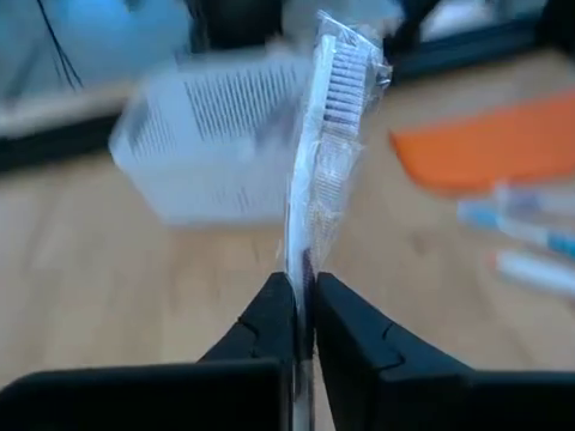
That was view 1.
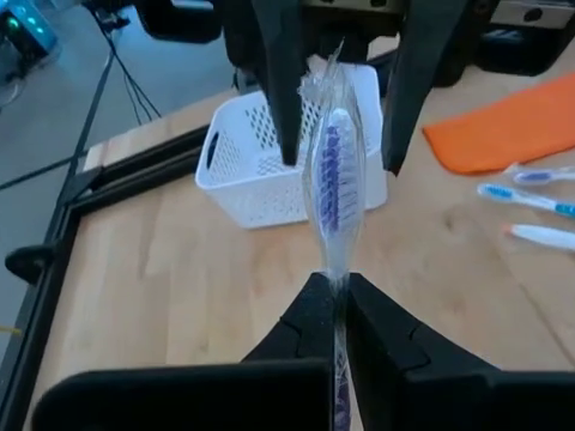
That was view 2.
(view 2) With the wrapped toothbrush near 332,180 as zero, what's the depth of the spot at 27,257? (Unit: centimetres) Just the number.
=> 41.8
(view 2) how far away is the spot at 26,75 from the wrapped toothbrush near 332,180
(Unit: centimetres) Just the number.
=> 480.6
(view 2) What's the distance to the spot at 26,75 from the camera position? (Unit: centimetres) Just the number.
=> 391.2
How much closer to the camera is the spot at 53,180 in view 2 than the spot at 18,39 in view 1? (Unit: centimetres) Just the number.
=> 64.5
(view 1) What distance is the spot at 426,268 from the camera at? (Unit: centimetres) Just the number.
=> 29.5
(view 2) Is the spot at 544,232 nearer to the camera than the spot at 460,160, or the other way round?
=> spot at 544,232
